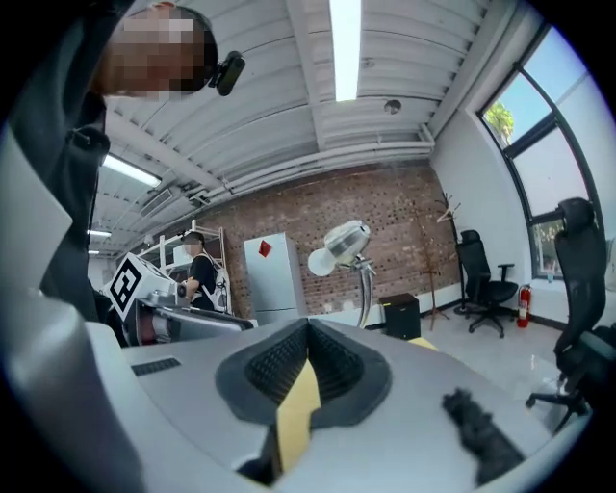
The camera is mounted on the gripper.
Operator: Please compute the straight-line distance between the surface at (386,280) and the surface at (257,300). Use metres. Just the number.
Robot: 1.77
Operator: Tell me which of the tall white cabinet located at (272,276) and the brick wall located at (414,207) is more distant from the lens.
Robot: brick wall
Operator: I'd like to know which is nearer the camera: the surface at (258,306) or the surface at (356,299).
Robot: surface at (258,306)
